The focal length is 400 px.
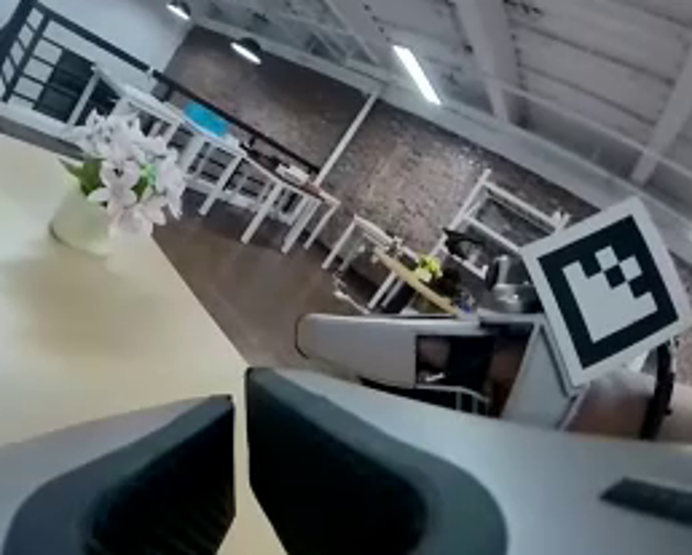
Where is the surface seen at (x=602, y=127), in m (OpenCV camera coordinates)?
(2.446, -1.253, 3.473)

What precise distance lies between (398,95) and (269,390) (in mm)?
5048

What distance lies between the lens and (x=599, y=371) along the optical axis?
16.8cm

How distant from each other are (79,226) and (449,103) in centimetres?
475.7

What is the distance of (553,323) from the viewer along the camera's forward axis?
0.17m

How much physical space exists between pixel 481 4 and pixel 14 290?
3.37 m

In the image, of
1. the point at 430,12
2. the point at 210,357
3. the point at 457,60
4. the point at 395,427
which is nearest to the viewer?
the point at 395,427

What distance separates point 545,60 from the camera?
3.27 m

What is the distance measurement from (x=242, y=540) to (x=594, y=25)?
11.430ft

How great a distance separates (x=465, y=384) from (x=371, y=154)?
4.80 meters

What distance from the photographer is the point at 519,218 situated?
4574mm

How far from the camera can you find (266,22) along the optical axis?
165.75 inches

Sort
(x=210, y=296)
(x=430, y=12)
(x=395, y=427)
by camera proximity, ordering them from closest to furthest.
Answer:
(x=395, y=427), (x=210, y=296), (x=430, y=12)

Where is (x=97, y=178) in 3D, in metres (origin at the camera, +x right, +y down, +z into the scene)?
(-0.320, -0.120, 0.447)

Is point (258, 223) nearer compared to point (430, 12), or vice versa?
point (430, 12)

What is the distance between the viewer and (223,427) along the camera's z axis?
96 millimetres

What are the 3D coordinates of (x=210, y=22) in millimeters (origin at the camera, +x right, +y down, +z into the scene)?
(-1569, -3128, 4114)

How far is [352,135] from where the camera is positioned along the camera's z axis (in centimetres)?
468.2

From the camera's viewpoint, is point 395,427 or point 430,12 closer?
point 395,427

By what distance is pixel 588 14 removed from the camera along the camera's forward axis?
2.39 meters

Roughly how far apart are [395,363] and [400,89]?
4992mm

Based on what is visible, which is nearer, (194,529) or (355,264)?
(194,529)

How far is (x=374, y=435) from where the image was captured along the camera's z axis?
8.4 cm
